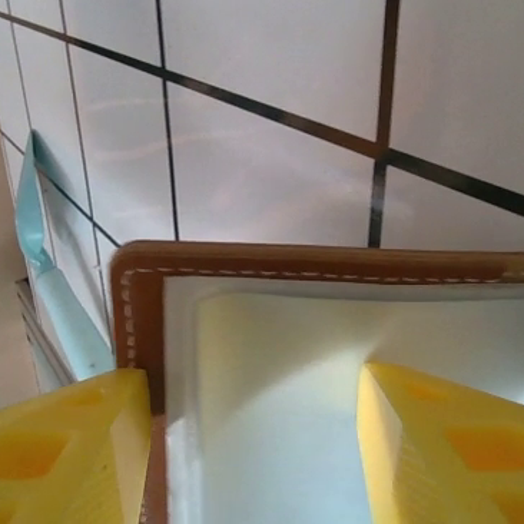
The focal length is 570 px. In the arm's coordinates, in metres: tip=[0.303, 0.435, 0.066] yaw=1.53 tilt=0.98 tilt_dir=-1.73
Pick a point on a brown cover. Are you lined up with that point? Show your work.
Brown cover: at (142, 265)
Where the gripper would land if lowered vertically: (254, 395)
Error right in the image ~ -0.007 m
Error up in the image ~ 0.026 m
Image right, in the arm's axes = (cos(yaw), sin(yaw)) = (cos(1.53), sin(1.53)) = (0.041, 0.999)
Image up, in the arm's axes = (-sin(yaw), cos(yaw)) = (-0.999, 0.041)
Move = error right * image right + error up * image up = -0.007 * (0.041, 0.999) + 0.026 * (-0.999, 0.041) = (-0.026, -0.006) m
Goal = tip + move = (0.303, 0.435) + (-0.026, -0.006) = (0.277, 0.429) m
Length of the move = sqrt((-0.026)**2 + (-0.006)**2) = 0.027 m
Lined up (within 0.02 m)? 0.027 >= 0.02, so no
